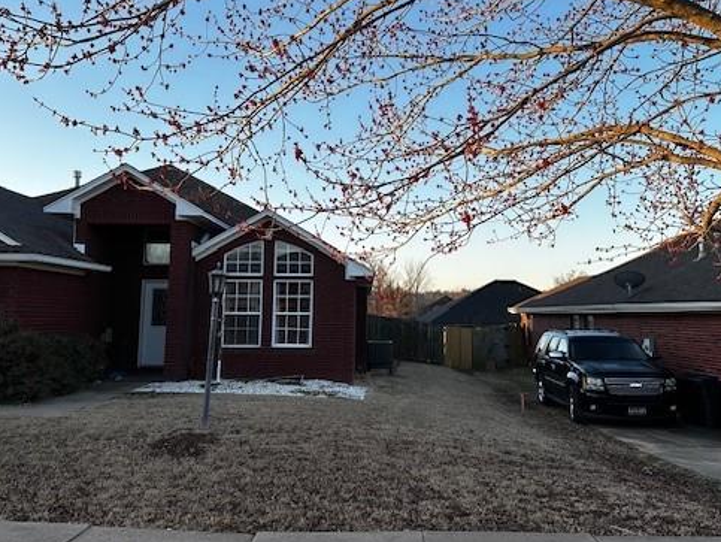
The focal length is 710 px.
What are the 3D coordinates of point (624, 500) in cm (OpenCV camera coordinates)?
(253, 220, 694)

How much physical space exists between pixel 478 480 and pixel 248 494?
7.78ft

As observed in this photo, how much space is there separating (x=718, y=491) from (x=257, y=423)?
5.78 metres

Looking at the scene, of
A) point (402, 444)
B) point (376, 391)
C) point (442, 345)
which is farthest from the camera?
point (442, 345)

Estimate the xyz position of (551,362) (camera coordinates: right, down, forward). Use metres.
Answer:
(4.32, 2.06, 16.28)

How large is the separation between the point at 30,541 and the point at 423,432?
19.1ft

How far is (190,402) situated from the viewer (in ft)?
41.2

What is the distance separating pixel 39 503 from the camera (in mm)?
6394

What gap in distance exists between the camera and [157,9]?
16.7ft

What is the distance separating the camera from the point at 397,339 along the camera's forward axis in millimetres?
29930

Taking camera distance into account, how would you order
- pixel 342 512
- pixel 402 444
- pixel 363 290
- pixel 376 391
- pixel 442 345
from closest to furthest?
pixel 342 512
pixel 402 444
pixel 376 391
pixel 363 290
pixel 442 345

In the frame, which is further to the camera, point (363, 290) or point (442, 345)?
point (442, 345)

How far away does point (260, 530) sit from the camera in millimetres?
5864

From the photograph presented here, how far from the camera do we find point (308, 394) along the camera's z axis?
14165mm

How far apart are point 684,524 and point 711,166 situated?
10.4 feet

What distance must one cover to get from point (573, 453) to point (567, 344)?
5551 mm

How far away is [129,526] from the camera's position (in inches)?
232

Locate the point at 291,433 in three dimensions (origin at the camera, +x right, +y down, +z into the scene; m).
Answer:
(-0.89, 2.10, 9.27)

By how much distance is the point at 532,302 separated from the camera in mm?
27944

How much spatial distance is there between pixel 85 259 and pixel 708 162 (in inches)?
528

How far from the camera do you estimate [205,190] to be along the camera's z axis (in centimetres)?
1761

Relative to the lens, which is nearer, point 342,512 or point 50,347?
point 342,512

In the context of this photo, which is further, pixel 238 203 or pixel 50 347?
pixel 238 203
